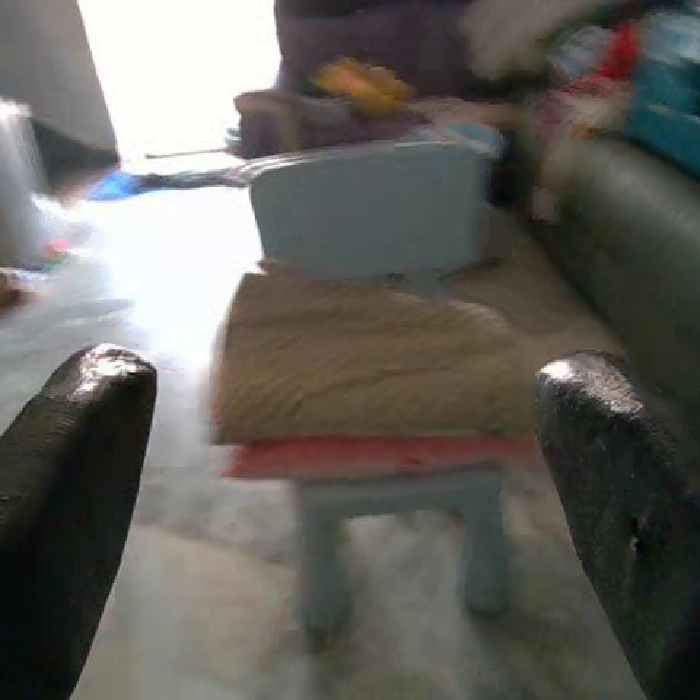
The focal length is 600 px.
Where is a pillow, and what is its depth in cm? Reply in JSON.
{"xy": [317, 458], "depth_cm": 79.4}
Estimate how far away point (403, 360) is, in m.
0.83
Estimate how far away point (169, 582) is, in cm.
104.1
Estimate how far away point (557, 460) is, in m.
0.09
